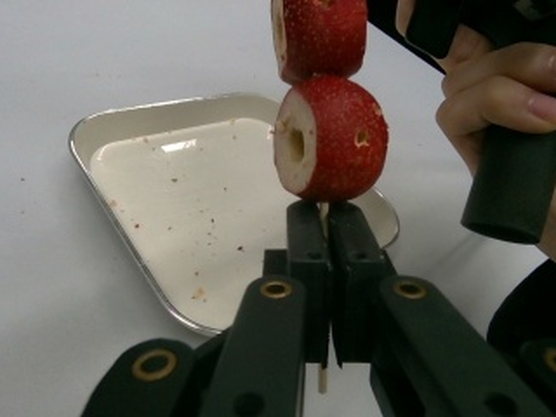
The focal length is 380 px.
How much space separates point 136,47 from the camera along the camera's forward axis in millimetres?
307

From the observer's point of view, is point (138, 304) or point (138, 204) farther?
point (138, 204)

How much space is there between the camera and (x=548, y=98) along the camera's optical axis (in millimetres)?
112

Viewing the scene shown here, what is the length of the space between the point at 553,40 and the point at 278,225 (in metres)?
0.146

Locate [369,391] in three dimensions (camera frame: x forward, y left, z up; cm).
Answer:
(16.7, -4.1, -8.2)

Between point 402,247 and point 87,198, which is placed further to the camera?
point 402,247

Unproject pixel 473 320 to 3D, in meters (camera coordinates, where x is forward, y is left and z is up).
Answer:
(0.214, -0.112, -0.064)

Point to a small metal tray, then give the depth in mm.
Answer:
[141, 145], 227 mm

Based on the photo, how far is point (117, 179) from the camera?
0.666ft

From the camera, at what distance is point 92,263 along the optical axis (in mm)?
169

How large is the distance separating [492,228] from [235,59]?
0.287 metres

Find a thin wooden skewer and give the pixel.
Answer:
(322, 379)

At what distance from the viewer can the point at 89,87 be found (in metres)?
0.254

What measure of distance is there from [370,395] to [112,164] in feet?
0.580

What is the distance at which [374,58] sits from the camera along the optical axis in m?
0.463

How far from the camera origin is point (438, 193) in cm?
29.6

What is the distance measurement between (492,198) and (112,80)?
0.253 meters

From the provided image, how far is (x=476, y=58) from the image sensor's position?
0.135 meters

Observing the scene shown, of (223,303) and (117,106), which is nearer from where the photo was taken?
(223,303)
